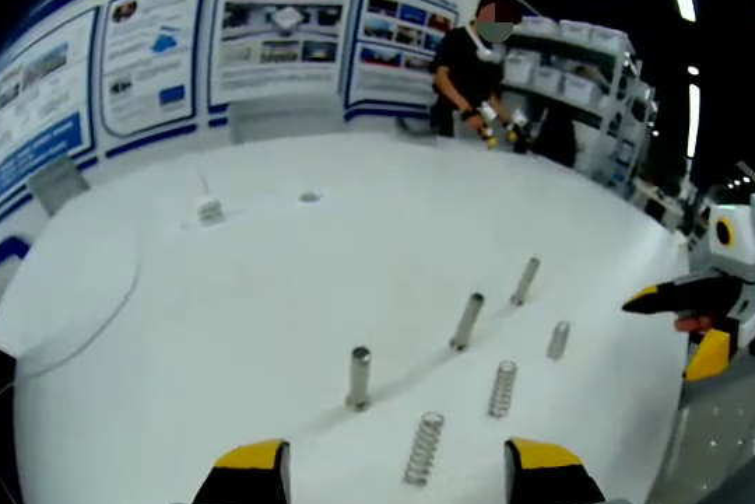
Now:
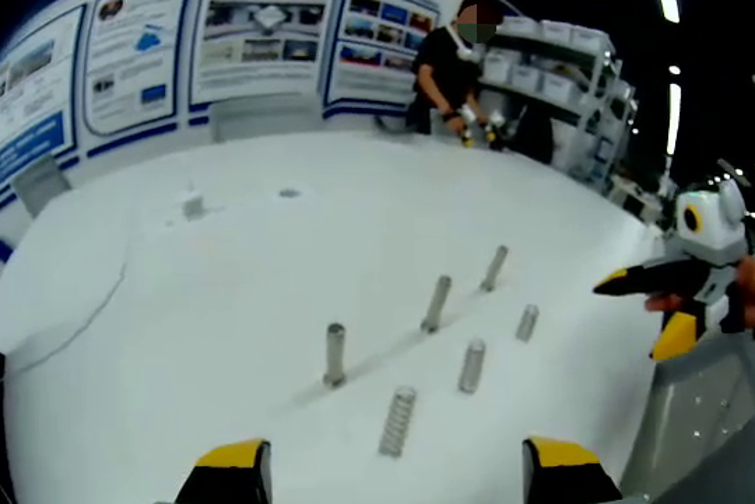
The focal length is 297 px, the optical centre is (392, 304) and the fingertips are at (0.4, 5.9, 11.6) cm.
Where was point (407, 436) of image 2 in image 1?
[434, 464]
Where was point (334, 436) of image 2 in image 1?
[357, 463]
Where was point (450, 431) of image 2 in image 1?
[478, 459]
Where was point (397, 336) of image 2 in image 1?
[424, 355]
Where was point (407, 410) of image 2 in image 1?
[434, 437]
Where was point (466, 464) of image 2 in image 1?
[493, 493]
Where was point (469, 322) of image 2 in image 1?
[498, 340]
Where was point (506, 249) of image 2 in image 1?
[538, 262]
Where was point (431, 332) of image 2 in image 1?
[460, 350]
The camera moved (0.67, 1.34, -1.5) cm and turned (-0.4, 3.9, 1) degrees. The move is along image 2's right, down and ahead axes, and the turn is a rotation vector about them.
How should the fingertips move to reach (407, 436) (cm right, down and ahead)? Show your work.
In image 1: (434, 464)
Lens distortion: too large to triangulate
Depth by eye ≈ 19.8 cm
Right of the camera ≈ 1.1 cm
Down from the camera ≈ 9.4 cm
Offset = (right, down, depth) - fingertips = (1.1, 9.4, 19.8) - (0.4, 5.9, 11.6) = (0.7, 3.5, 8.2) cm
If I closed now, would that point be between the fingertips? no
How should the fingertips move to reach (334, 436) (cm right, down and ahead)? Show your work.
In image 1: (357, 463)
Lens distortion: too large to triangulate
Depth by eye ≈ 18.9 cm
Right of the camera ≈ -4.0 cm
Down from the camera ≈ 9.1 cm
Offset = (right, down, depth) - fingertips = (-4.0, 9.1, 18.9) - (0.4, 5.9, 11.6) = (-4.4, 3.2, 7.3) cm
If I closed now, would that point be between the fingertips? no
